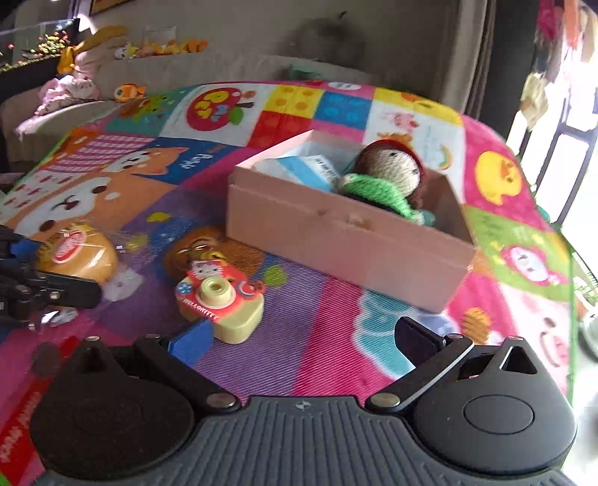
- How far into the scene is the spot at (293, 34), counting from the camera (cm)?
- 105.3 cm
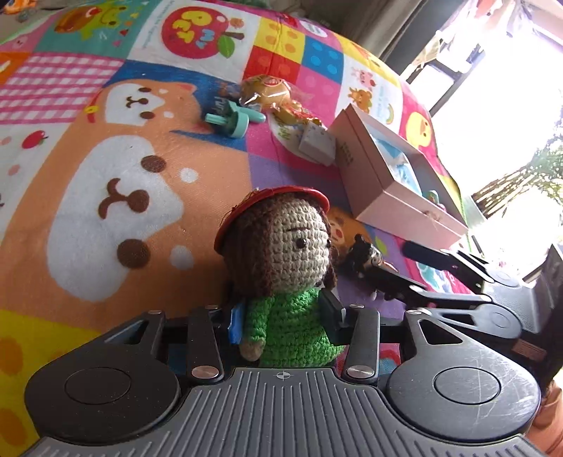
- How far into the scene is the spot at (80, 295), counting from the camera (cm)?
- 11.5 cm
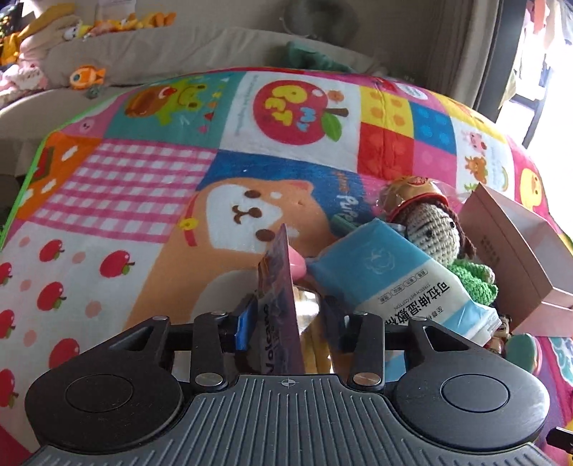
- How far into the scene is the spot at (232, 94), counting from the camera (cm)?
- 36.6 cm
